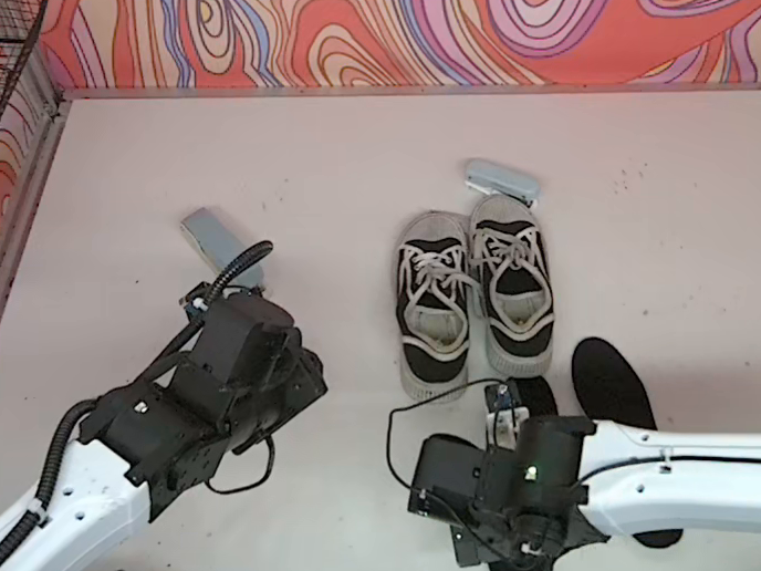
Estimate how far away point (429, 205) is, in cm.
109.3
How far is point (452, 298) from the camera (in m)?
0.923
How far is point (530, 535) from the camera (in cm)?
54.3
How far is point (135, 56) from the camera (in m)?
1.213
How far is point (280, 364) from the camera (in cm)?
71.9
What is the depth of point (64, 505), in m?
0.504
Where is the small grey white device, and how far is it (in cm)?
(517, 185), 106.2 cm
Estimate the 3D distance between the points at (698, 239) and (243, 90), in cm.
69.6
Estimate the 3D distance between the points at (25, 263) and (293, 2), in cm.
50.2
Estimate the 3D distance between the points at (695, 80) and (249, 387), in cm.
91.2
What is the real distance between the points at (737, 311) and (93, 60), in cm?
96.5
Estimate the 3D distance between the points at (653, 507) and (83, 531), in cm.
35.5
